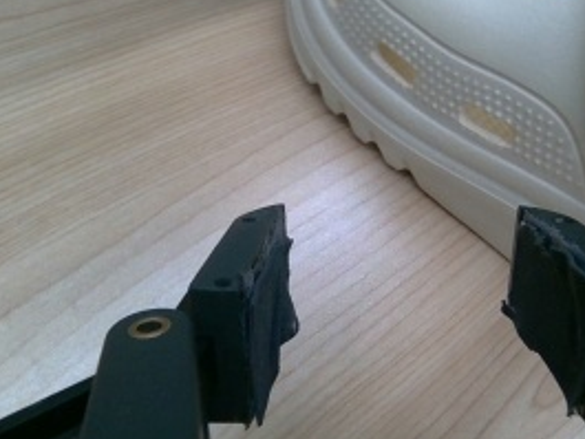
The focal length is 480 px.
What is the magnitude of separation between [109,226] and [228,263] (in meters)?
0.090

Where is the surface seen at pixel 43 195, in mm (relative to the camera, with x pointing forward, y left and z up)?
(161, 78, 7)

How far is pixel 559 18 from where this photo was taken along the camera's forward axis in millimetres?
120

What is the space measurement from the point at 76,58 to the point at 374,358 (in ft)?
0.490

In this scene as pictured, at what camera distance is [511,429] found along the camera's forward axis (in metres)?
0.141

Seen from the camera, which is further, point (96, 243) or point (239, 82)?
point (239, 82)

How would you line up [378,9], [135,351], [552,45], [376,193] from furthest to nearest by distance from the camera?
[376,193], [378,9], [552,45], [135,351]

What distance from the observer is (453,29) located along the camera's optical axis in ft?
0.446

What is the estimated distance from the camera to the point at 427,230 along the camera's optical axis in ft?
0.551

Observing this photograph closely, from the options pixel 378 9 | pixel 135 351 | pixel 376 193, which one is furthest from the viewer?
pixel 376 193

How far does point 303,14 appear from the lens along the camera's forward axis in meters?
0.175

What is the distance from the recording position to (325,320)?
0.151 metres

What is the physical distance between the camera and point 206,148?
0.571 feet

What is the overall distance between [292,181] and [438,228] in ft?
0.180

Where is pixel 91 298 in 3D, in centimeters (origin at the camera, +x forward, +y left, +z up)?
(14.9, 5.9, -2.4)

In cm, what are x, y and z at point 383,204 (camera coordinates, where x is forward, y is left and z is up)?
(17.1, -3.3, 0.6)

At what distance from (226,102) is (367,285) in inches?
3.36

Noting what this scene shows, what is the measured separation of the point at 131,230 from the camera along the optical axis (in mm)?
159

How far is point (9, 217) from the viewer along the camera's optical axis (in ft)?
0.517

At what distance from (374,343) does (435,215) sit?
2.10 inches

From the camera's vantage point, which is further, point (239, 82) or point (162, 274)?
point (239, 82)

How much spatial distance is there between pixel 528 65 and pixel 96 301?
0.464 feet

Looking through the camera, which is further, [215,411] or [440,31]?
[440,31]
